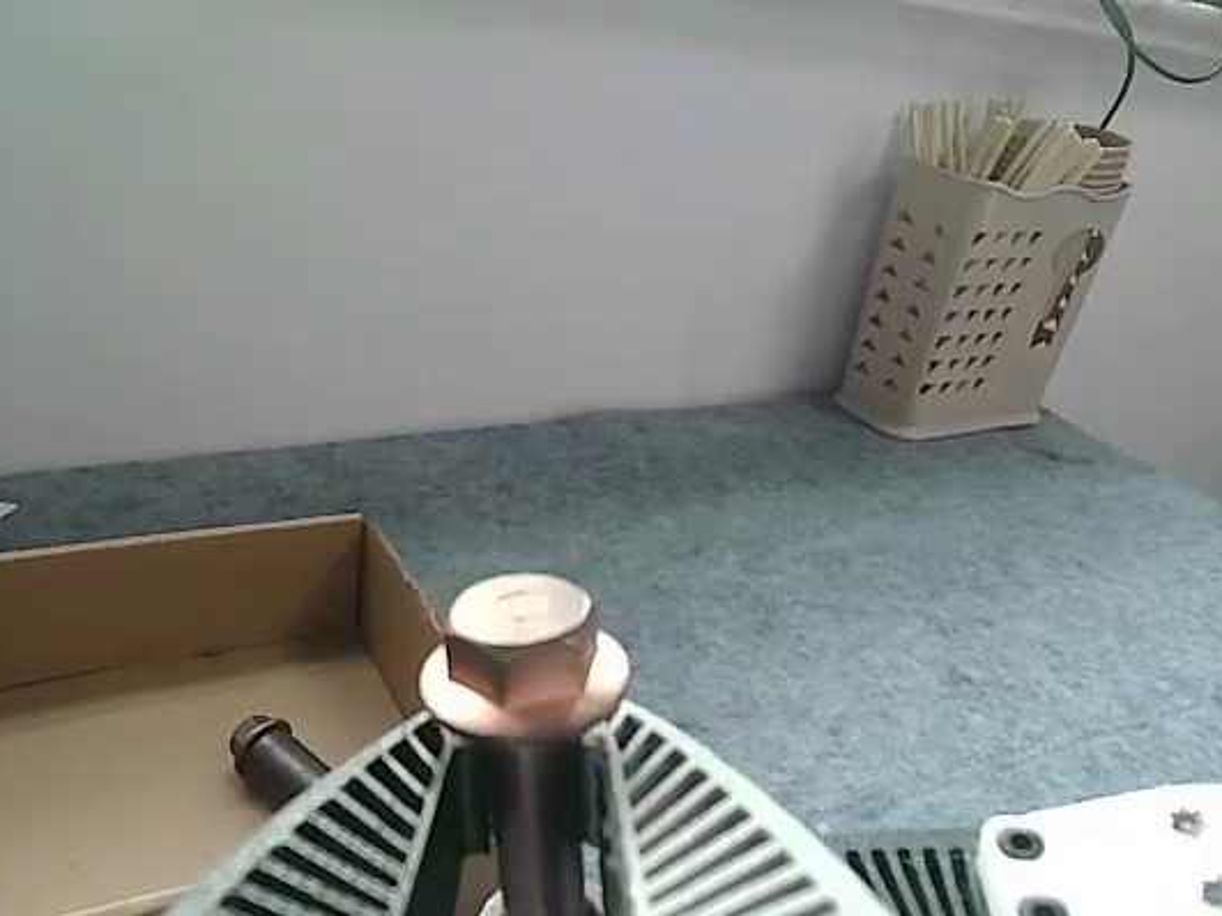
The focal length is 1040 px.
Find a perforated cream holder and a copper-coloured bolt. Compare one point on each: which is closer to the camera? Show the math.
Perforated cream holder: at (979, 291), depth: about 69.8 cm
Copper-coloured bolt: at (525, 654), depth: about 10.9 cm
Depths: 10.9 < 69.8
Closer to the camera: copper-coloured bolt
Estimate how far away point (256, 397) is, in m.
0.602
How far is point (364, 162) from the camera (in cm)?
56.0
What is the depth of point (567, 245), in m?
0.637
